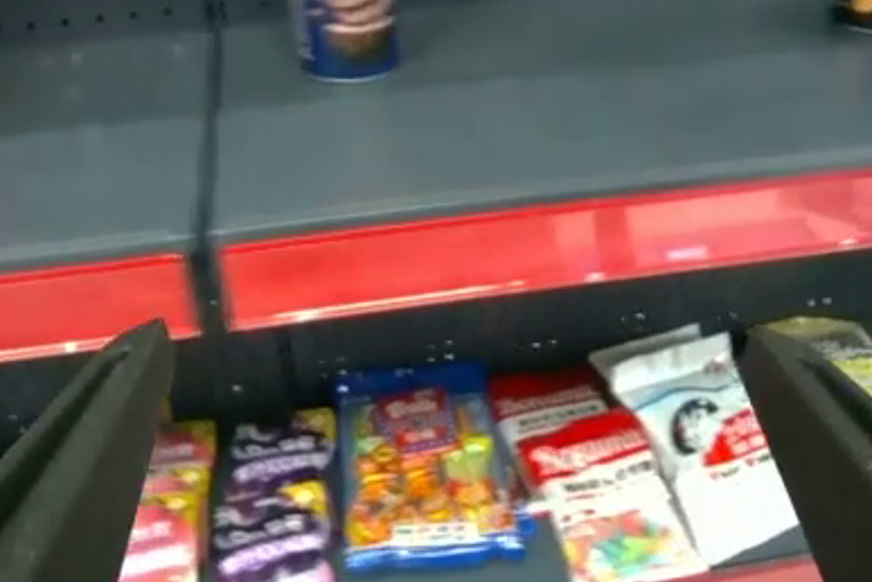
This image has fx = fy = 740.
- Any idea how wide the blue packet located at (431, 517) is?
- approximately 153 millimetres
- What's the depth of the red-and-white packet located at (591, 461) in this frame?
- approximately 700 millimetres
